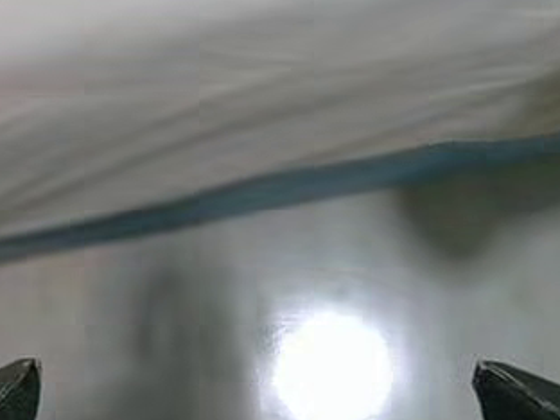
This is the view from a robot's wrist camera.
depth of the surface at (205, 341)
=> 62.9 cm
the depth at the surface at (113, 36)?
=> 26.7 cm
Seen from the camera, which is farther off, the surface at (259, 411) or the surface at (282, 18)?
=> the surface at (259, 411)
